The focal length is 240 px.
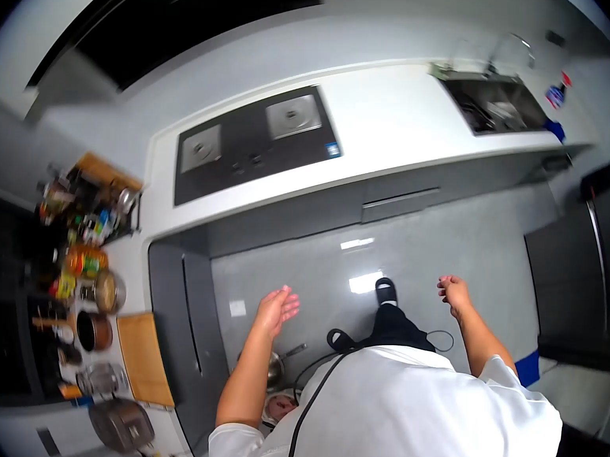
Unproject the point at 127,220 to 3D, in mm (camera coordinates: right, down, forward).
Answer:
(-906, -48, 998)

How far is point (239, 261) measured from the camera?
168.6 centimetres

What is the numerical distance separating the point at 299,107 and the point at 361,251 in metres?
0.949

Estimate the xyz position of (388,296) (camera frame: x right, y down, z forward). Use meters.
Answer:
(0.509, 0.408, 1.367)

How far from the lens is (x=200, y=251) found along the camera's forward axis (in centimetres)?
157.4

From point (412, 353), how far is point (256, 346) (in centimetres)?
33.7

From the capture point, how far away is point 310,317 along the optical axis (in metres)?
1.493

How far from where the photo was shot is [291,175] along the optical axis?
0.899 meters

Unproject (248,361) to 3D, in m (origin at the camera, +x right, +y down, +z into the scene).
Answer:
(-0.122, 0.285, 0.453)

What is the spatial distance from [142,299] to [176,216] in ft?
1.389

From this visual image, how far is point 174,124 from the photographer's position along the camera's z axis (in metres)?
1.075

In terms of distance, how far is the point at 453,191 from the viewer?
132.6 cm

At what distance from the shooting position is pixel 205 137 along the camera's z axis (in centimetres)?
100.2

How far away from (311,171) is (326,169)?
0.187 feet

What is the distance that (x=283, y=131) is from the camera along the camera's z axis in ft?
3.071

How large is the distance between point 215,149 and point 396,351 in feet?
3.375

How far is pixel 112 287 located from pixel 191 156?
0.720 metres

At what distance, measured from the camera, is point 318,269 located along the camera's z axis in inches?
59.75
